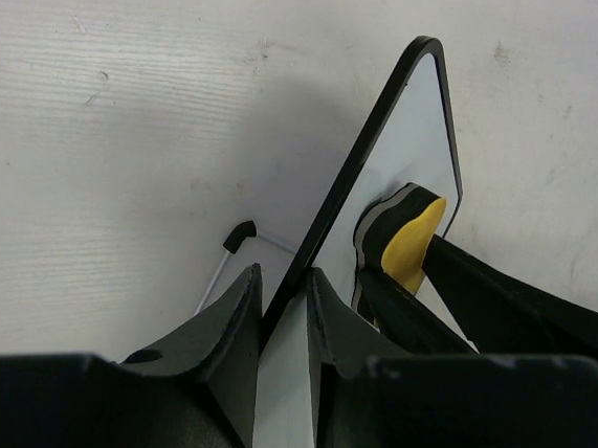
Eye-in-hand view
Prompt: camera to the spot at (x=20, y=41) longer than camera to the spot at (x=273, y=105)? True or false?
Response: false

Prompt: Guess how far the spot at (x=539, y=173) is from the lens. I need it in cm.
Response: about 36.9 centimetres

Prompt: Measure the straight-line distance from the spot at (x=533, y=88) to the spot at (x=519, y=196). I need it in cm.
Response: about 9.2 centimetres

